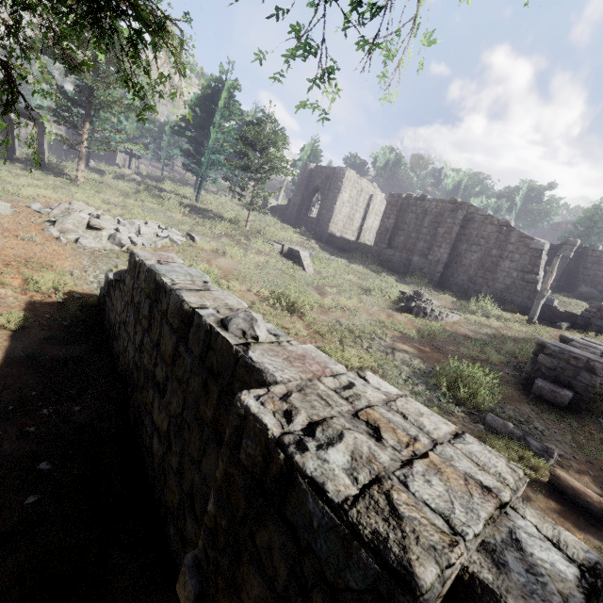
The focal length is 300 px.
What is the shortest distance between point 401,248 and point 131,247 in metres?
18.9

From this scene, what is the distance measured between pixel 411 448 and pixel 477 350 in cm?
1115

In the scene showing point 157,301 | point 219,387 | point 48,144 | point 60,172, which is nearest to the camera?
point 219,387

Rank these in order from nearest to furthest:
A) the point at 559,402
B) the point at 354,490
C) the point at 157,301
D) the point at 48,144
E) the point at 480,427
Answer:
the point at 354,490, the point at 157,301, the point at 480,427, the point at 559,402, the point at 48,144

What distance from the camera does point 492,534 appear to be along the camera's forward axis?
53.4 inches

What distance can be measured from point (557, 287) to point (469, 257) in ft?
32.1

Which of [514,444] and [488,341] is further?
[488,341]

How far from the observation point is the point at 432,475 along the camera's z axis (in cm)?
156

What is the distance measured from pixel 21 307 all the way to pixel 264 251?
11787 millimetres

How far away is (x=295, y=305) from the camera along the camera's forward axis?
11.5 metres

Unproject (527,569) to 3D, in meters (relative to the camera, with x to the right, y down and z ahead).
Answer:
(0.92, 1.10, 1.23)

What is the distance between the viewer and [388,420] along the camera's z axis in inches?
77.2

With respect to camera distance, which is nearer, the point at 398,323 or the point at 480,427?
the point at 480,427

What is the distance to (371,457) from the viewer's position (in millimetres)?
1577

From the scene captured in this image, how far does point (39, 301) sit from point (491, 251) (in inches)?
858

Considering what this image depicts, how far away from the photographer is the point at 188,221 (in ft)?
61.5

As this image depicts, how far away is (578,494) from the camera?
522cm

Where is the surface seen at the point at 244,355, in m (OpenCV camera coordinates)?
(-0.47, 0.45, 2.48)

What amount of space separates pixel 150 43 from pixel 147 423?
4.25 meters

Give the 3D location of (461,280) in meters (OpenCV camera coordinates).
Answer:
(10.67, -1.42, 20.14)

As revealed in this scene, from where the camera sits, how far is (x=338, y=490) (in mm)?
1318

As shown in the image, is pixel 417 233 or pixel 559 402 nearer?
pixel 559 402

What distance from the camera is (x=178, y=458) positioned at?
3.36 metres
